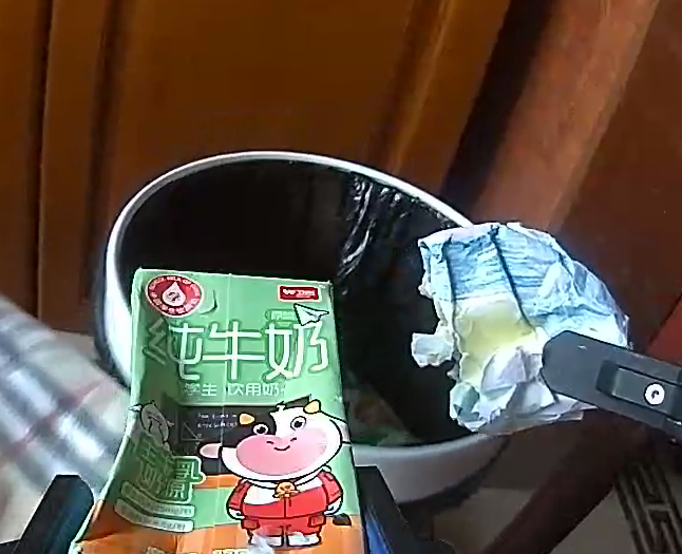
The nearer to the camera, of point x=676, y=260 and point x=304, y=203, is point x=304, y=203.
The nearer to the camera, of point x=623, y=534 and point x=225, y=216, is point x=225, y=216.
The nearer to the camera, of point x=221, y=112 and point x=266, y=180, is point x=266, y=180.
